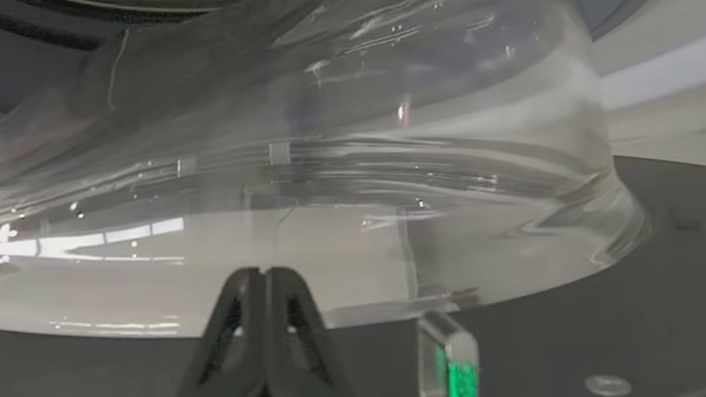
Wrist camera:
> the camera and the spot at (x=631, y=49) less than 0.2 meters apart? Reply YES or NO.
NO.
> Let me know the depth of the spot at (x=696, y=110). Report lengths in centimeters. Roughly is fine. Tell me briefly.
The spot at (x=696, y=110) has a depth from the camera of 38 centimeters.
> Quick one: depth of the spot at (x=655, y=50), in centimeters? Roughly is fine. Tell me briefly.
The spot at (x=655, y=50) sits 33 centimeters from the camera.
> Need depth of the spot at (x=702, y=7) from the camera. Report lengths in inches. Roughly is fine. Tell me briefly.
The range from the camera to the spot at (x=702, y=7) is 11 inches.
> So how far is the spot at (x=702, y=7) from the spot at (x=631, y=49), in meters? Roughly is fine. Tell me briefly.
The straight-line distance between the spot at (x=702, y=7) and the spot at (x=631, y=49) is 0.04 meters.
